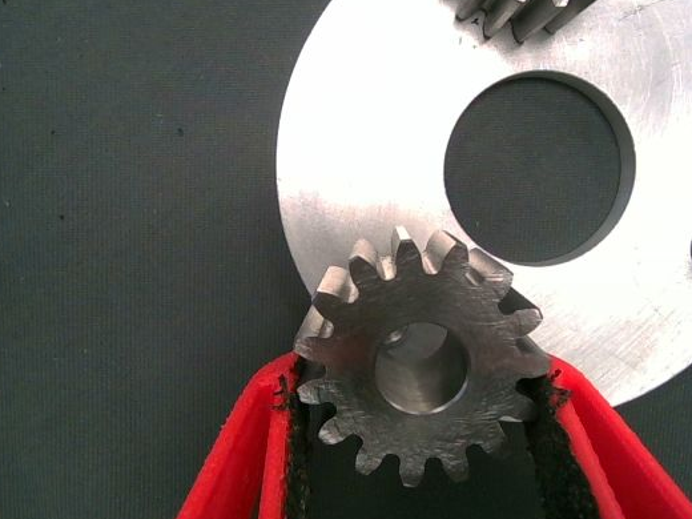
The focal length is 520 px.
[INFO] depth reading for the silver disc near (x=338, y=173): 0.130m
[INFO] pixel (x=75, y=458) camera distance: 0.149m
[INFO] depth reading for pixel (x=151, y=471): 0.149m
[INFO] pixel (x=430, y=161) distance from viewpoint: 0.130m
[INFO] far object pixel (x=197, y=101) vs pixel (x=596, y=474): pixel (x=197, y=101)
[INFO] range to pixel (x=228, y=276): 0.140m
